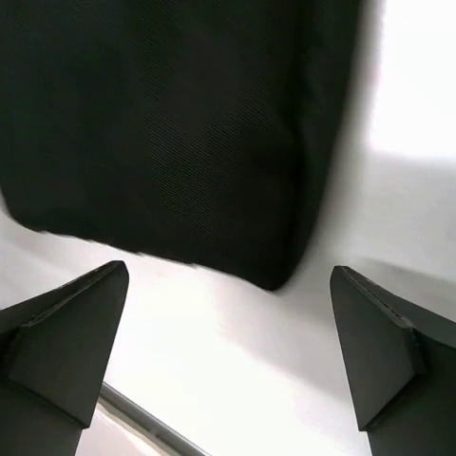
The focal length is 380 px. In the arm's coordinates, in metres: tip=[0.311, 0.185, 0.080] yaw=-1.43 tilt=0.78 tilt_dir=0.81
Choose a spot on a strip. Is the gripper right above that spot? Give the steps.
Strip: at (143, 423)
Going straight down, the gripper lands at: (281, 243)
Gap right in the picture ≈ -0.147 m
Gap up in the picture ≈ -0.211 m
Picture right, in the arm's axes = (cos(yaw), sin(yaw)) = (cos(-1.43), sin(-1.43)) = (0.140, -0.990)
Picture up, in the arm's axes = (-sin(yaw), cos(yaw)) = (0.990, 0.140)
Move = gap right × picture right + gap up × picture up = -0.147 × (0.140, -0.990) + (-0.211) × (0.990, 0.140) = (-0.229, 0.116) m
New position = tip + move = (0.311, 0.185) + (-0.229, 0.116) = (0.082, 0.301) m
Length of the move = √((-0.229)² + 0.116²) = 0.257 m
Lined up (within 0.02 m)? 0.257 ≥ 0.02, so no
